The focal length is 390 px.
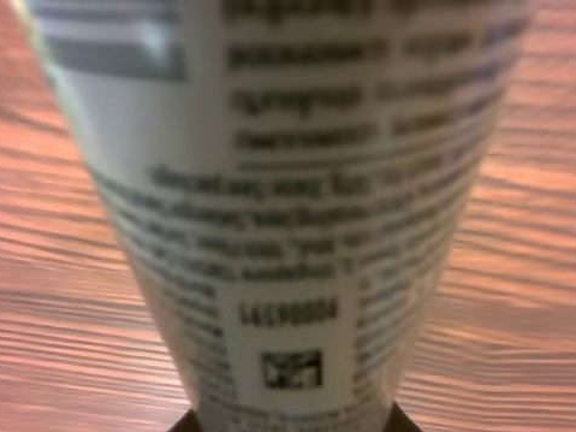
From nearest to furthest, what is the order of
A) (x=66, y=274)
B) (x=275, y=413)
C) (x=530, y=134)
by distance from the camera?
(x=275, y=413) < (x=530, y=134) < (x=66, y=274)

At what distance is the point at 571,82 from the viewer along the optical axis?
0.440 feet

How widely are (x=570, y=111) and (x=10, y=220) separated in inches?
8.56

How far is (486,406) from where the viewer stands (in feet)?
0.54

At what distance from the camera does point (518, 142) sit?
0.14 meters

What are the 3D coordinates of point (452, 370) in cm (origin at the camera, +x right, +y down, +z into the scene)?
(7.0, 6.5, 16.2)

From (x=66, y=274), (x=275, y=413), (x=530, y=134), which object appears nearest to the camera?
(x=275, y=413)

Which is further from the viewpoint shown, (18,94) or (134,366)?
(134,366)

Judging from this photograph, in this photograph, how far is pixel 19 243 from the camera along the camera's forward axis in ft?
0.52

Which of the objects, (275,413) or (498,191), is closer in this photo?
(275,413)

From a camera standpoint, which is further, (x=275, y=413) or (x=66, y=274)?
(x=66, y=274)

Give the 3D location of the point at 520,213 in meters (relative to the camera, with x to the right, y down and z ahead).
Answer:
(0.088, -0.001, 0.146)

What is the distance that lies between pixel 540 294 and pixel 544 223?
29mm

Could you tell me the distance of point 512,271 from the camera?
0.496 ft

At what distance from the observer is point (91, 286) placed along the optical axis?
0.532 ft

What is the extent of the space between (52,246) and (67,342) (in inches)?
1.71

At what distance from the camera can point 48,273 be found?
0.16 m

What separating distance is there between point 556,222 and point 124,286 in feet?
0.57

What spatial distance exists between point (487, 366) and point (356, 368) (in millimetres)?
136

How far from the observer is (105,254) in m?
0.16

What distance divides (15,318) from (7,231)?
0.127 feet

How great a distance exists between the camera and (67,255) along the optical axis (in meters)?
0.16

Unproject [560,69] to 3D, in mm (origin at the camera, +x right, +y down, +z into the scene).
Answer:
(96, -51, 133)
